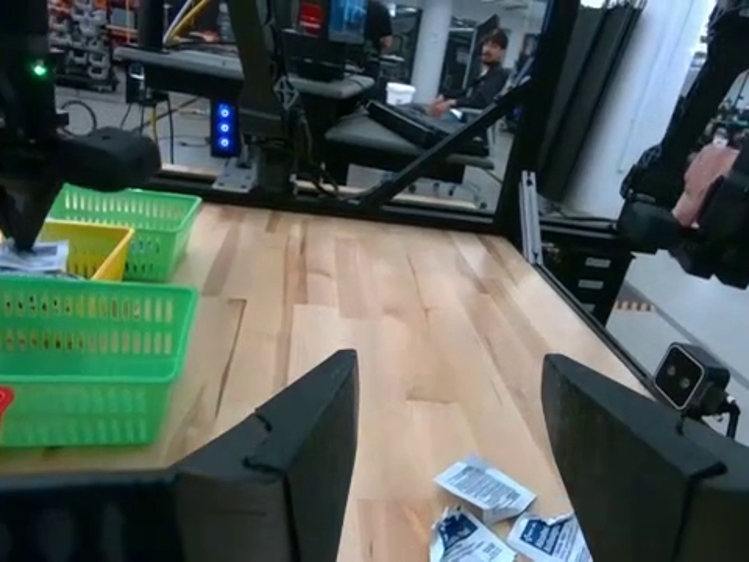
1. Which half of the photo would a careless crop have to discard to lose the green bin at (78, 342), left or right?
left
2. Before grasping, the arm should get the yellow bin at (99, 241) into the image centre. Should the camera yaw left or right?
left
